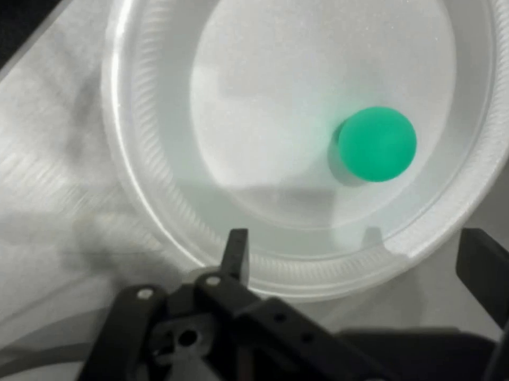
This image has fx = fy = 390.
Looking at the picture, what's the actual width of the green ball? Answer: 0.040m.
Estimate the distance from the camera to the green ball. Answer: 0.195m.
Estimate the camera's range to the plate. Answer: 0.197m.
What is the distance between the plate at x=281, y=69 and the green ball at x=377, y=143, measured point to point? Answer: 0.061m.
